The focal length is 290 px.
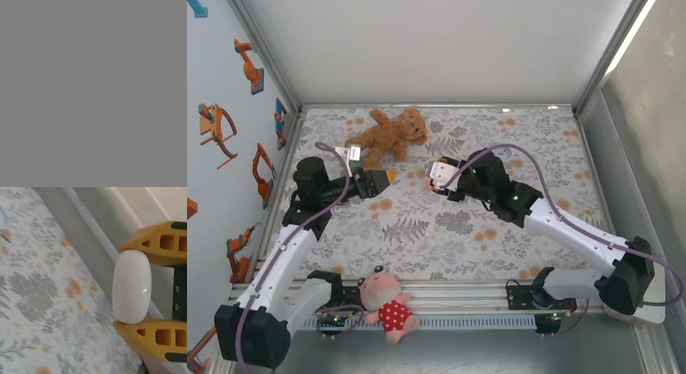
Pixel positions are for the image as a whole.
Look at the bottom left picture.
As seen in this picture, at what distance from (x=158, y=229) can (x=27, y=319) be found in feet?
1.204

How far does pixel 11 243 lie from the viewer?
597 millimetres

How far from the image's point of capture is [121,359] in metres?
0.712

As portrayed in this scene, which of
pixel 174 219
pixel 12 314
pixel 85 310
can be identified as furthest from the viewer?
pixel 174 219

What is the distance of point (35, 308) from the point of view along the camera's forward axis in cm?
55.1

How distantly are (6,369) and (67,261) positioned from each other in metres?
0.381

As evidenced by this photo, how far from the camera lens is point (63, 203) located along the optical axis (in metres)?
0.926

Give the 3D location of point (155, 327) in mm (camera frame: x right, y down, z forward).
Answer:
(40, 30, 200)

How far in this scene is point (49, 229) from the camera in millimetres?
772

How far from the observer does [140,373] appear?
0.747 m

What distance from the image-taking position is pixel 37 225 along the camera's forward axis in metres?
0.730

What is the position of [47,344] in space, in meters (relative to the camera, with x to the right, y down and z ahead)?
(-0.082, 0.113, 0.523)

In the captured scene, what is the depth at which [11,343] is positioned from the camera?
0.457 meters

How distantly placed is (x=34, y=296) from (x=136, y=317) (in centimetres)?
40.4

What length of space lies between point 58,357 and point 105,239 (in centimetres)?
47.0

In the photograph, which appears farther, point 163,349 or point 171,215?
point 171,215

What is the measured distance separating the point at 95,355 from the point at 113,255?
0.370 metres

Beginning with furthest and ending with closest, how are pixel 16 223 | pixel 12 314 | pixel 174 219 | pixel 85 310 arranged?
pixel 174 219
pixel 85 310
pixel 16 223
pixel 12 314

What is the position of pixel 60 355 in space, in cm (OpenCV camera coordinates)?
(-6.0, 13.5, 54.0)

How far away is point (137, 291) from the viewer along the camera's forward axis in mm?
183

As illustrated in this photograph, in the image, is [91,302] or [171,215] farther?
[171,215]

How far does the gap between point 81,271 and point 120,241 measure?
18.6cm

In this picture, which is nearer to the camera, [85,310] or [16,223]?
[16,223]
